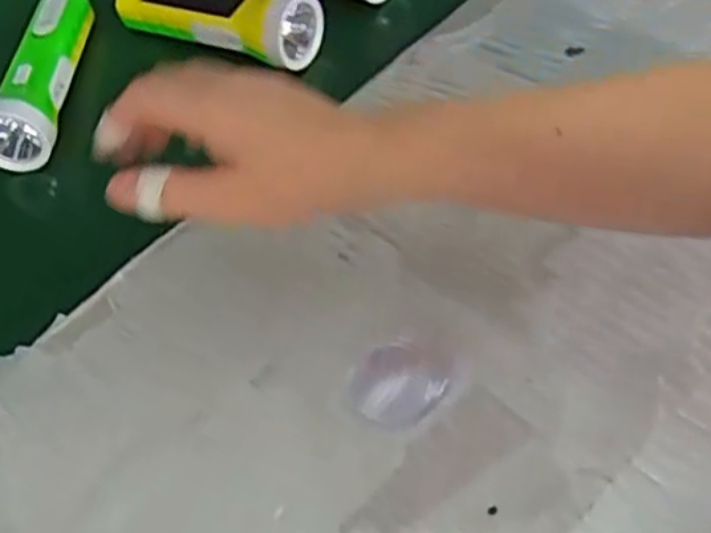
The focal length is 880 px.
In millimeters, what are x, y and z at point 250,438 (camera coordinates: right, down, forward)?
(-54, 88, 450)

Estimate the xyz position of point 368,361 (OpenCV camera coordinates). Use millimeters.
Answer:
(7, 50, 470)

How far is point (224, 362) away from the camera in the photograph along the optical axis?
47.0 cm

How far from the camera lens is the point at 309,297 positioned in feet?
1.597

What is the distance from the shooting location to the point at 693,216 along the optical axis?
1.291 feet

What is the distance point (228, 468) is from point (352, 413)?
0.225ft

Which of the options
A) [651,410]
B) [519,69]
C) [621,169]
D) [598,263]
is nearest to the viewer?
[621,169]

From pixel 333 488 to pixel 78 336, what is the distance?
0.168 m

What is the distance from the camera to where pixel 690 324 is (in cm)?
45.4

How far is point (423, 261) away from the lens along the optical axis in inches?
19.65

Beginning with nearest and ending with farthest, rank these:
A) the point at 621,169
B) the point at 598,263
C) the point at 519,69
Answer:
the point at 621,169 < the point at 598,263 < the point at 519,69

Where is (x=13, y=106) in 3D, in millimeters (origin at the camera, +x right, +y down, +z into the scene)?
(-213, -100, 537)

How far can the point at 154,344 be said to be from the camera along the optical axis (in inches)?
18.86

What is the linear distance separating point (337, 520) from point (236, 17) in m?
0.322

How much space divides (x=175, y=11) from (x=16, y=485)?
32.7cm

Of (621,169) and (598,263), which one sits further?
(598,263)

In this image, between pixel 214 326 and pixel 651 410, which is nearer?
pixel 651 410

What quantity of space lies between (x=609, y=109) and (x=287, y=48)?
268 mm

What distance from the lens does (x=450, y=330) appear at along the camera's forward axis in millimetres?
476

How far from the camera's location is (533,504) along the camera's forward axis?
412 mm

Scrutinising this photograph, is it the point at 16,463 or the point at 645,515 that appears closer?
the point at 645,515

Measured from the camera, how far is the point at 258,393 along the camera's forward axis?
0.462m
